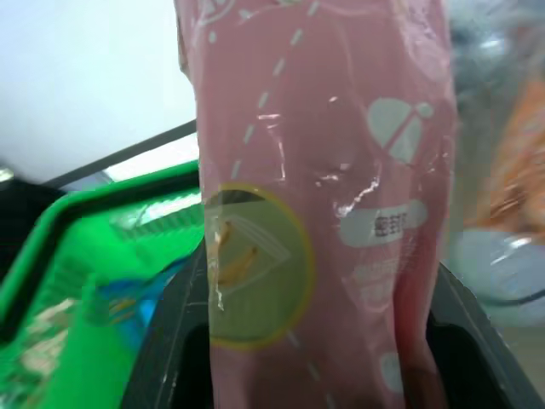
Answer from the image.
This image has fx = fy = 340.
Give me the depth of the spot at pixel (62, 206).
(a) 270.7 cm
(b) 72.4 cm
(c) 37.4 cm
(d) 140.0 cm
c
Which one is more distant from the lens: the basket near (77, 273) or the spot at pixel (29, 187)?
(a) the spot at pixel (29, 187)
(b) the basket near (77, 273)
a
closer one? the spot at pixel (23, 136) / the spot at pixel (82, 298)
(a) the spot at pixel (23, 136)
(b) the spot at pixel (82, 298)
b
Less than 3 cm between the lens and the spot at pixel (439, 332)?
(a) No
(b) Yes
a
